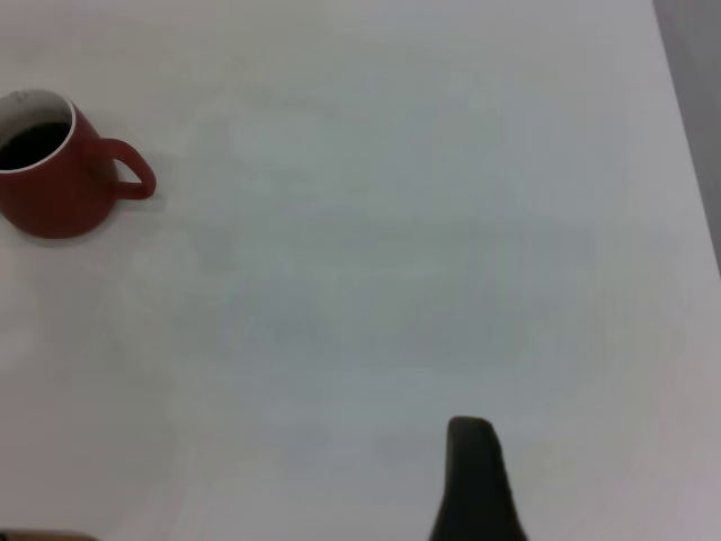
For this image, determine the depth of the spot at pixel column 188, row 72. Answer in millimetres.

Approx. 642 millimetres.

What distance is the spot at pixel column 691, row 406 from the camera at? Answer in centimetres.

Approx. 48.3 centimetres.

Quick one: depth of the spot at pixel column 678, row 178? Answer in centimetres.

Approx. 57.8 centimetres.

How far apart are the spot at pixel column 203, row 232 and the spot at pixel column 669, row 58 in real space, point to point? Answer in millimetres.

Approx. 521 millimetres.

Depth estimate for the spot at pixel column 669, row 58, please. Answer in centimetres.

Approx. 72.5 centimetres.

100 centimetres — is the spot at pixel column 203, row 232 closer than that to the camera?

Yes.

